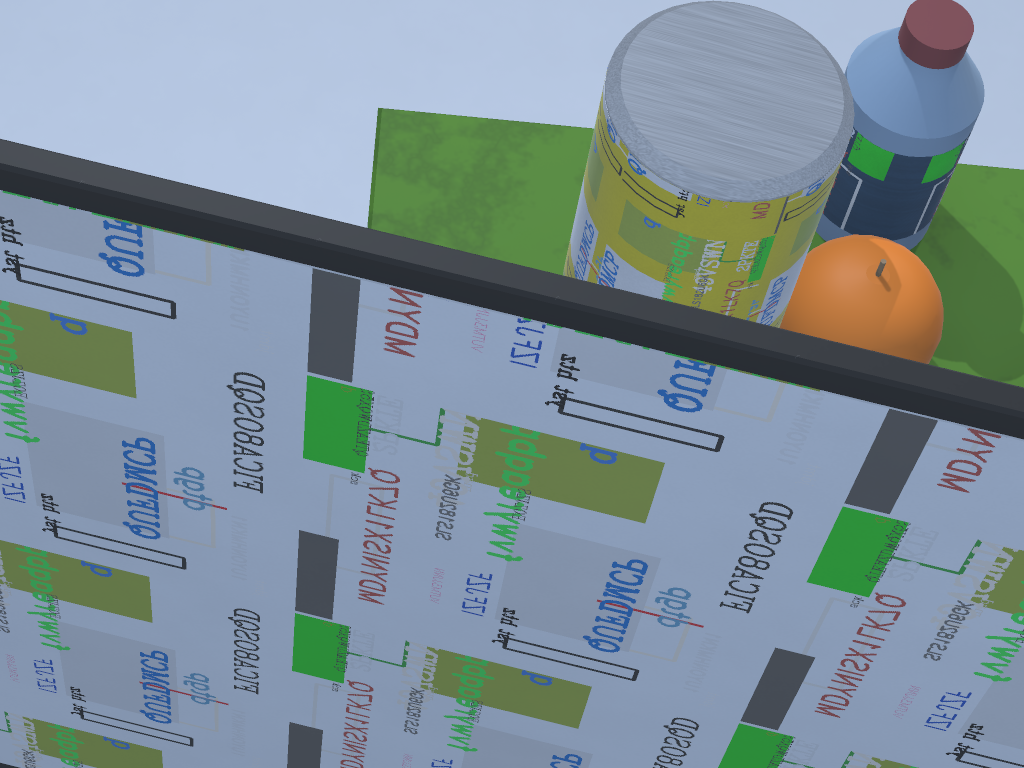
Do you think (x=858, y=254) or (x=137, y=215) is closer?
(x=137, y=215)

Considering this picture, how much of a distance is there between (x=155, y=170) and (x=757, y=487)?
1.692m

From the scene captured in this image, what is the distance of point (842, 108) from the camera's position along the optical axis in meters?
0.666

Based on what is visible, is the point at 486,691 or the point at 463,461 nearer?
the point at 463,461

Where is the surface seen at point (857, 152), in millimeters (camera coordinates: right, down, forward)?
(155, -104, 1024)

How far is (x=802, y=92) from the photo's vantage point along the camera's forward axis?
668 millimetres

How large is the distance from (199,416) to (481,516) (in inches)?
3.00

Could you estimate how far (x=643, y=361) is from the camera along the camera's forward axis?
20.09 inches

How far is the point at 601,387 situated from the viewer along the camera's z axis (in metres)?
0.523

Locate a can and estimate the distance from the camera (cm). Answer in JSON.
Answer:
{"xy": [711, 160], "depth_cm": 65.1}

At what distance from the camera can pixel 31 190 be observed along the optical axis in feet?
1.666

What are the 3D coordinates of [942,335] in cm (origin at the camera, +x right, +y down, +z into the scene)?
(20.0, -2.3, 106.1)

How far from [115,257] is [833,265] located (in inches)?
20.78

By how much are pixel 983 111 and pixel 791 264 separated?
1685 mm

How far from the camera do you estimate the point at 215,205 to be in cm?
50.3

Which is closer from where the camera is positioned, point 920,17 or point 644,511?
point 644,511

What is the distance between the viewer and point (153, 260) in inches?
20.46

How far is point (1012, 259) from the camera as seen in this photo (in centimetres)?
108.8
